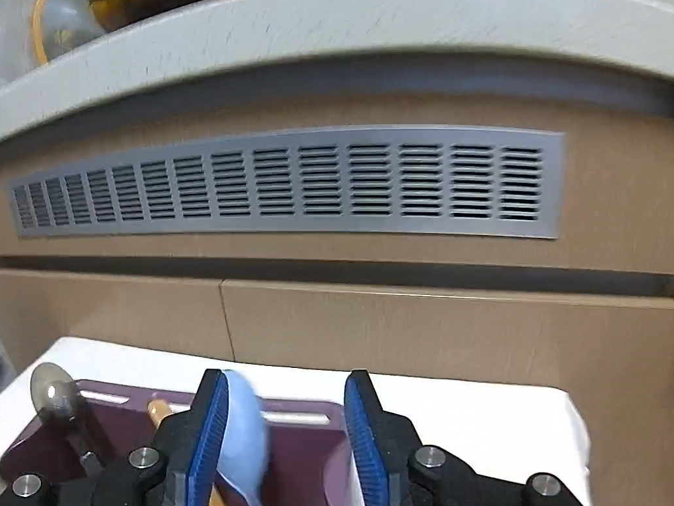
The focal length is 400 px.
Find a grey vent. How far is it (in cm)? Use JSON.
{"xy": [287, 187], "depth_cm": 30.6}
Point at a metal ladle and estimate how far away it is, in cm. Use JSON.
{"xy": [53, 390], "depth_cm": 20.4}
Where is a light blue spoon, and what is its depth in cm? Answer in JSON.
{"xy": [245, 441], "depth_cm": 18.5}
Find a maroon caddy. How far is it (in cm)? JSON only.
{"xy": [306, 487], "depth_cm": 19.5}
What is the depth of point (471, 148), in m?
0.247
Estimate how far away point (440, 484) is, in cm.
6.8
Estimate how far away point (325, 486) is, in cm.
15.1
